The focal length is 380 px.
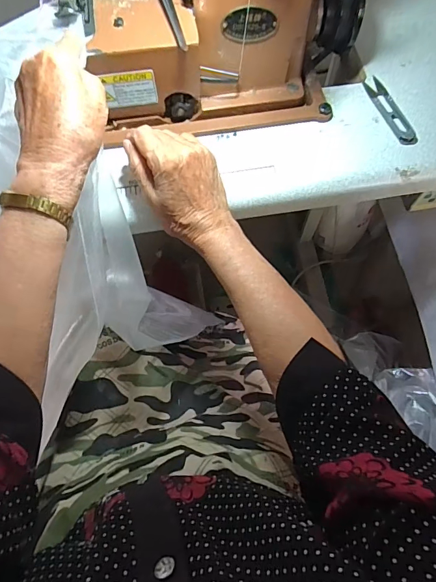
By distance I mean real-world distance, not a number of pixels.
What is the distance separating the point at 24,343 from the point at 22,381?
26 millimetres

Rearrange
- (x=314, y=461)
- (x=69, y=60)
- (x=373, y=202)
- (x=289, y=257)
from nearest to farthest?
1. (x=314, y=461)
2. (x=69, y=60)
3. (x=373, y=202)
4. (x=289, y=257)

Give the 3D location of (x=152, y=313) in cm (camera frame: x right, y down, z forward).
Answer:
(-9.4, 3.2, 55.2)

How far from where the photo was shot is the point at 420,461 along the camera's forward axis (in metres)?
0.25

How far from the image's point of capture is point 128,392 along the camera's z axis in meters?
0.53

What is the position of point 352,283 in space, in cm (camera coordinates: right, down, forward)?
(40.3, -2.2, 115.0)

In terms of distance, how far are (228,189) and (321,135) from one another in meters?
0.13

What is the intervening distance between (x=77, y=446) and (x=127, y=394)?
9.0 centimetres

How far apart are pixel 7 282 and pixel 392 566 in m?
0.29

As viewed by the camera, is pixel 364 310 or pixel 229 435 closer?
pixel 229 435

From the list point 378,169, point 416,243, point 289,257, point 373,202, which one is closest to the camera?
point 378,169

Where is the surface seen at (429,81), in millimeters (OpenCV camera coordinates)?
(255, -252, 462)

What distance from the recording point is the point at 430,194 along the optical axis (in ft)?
1.93

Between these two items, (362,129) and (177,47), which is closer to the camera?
(177,47)

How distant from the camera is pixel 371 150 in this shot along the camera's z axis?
429 millimetres

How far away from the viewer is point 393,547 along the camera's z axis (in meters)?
0.20

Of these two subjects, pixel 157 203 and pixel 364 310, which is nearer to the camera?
pixel 157 203

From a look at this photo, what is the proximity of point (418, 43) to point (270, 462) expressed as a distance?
53.8cm

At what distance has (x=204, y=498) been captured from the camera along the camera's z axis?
0.963ft

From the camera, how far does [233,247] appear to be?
14.40 inches

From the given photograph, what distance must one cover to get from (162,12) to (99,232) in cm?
21.6

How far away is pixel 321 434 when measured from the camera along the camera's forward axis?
0.28m

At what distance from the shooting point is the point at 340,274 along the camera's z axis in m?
1.19
